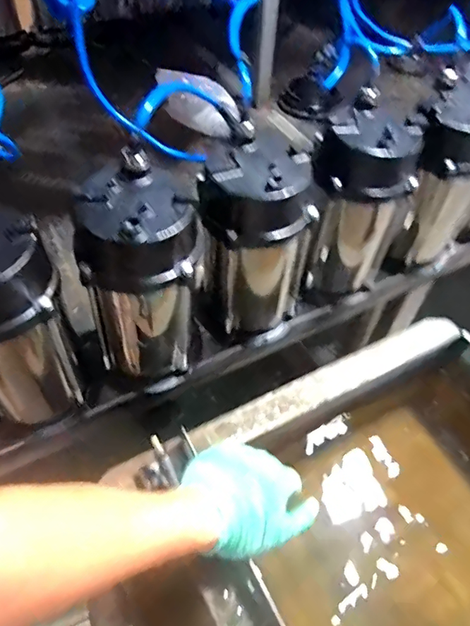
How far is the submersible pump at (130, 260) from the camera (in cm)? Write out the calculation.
Opposite edges: (124, 146), (182, 372)
Physical size: about 26.2 cm
Apparent size = sqrt((182 - 124)^2 + (372 - 146)^2) = 233 px
Focal length: about 470 px
Distance = focal length * physical size / apparent size = 470 * 26.2 / 233 = 52.8 cm
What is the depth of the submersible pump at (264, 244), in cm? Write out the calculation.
Opposite edges: (256, 129), (277, 326)
Physical size: about 24.1 cm
Apparent size = sqrt((277 - 256)^2 + (326 - 129)^2) = 198 px
Distance = focal length * physical size / apparent size = 470 * 24.1 / 198 = 57.2 cm
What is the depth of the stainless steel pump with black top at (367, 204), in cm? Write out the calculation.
Opposite edges: (378, 91), (305, 286)
Physical size: about 27.9 cm
Apparent size = sqrt((378 - 305)^2 + (286 - 91)^2) = 208 px
Distance = focal length * physical size / apparent size = 470 * 27.9 / 208 = 63.0 cm
